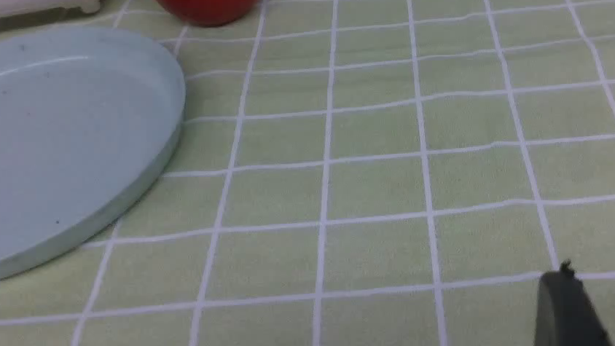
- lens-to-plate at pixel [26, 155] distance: 364 mm
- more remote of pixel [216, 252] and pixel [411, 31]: pixel [411, 31]
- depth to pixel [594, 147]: 293 mm
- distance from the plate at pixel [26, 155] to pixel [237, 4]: 147 mm
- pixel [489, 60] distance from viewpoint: 354 mm
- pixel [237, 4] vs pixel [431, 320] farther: pixel [237, 4]
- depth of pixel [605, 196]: 272 mm
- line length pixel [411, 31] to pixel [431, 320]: 199 mm
